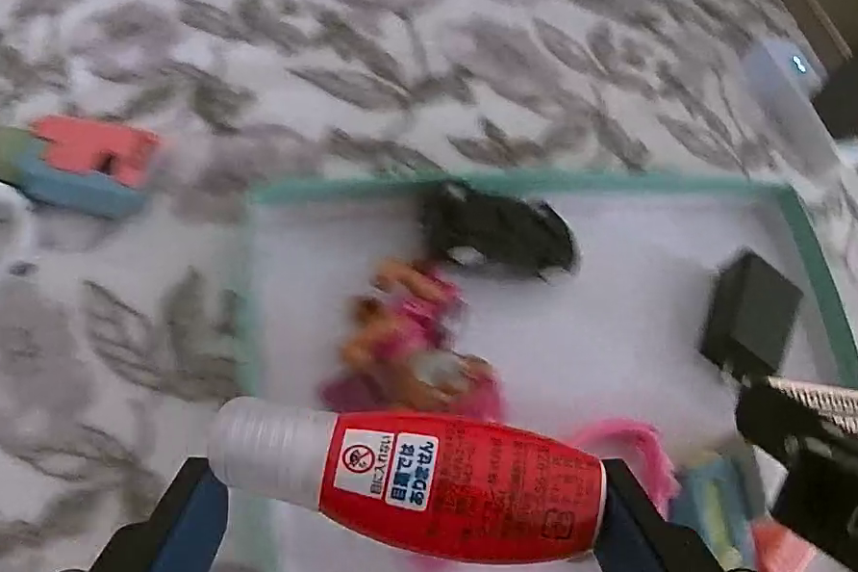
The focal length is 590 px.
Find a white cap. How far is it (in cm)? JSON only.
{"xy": [272, 450], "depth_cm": 10.1}
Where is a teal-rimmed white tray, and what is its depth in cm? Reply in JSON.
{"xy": [250, 326], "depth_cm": 20.9}
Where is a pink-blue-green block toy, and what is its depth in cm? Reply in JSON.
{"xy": [72, 163], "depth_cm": 22.6}
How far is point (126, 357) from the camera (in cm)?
21.8
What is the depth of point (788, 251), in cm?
28.5
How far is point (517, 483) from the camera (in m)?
0.097
